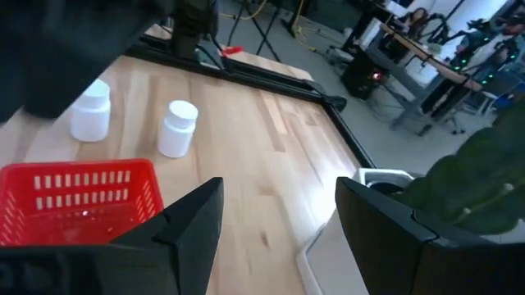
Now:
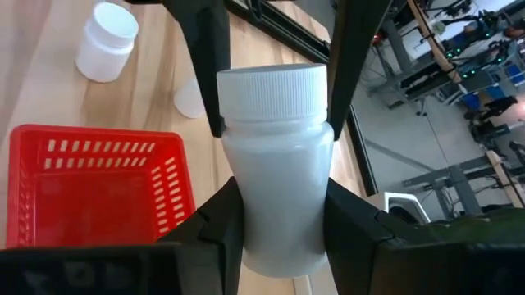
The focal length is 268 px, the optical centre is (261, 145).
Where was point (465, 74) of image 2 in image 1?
[484, 81]
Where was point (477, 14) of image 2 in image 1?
[466, 27]
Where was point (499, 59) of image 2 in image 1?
[512, 56]
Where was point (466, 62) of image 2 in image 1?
[479, 70]
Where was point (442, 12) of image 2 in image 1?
[433, 36]
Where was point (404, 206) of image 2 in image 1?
[396, 183]
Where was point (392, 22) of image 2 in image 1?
[389, 59]
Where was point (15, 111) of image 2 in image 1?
hidden
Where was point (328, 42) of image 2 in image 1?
[309, 79]
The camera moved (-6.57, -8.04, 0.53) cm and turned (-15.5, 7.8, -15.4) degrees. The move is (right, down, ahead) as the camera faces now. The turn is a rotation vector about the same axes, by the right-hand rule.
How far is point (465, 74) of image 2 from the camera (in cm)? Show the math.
Same point in image 1: (484, 81)
Lens distortion: small
Without the rotation = (484, 81) rotated by (15.5, -7.8, 15.4) degrees = (459, 67)
Shift in y = 67 - 74 = -7 px, too small to triangulate
Estimated depth ≈ 324.9 cm
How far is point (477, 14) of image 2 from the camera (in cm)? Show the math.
Same point in image 1: (466, 27)
Lens distortion: small
Without the rotation = (466, 27) rotated by (15.5, -7.8, 15.4) degrees = (469, 7)
Shift in x = 469 - 477 = -8 px, too small to triangulate
Estimated depth ≈ 292.3 cm
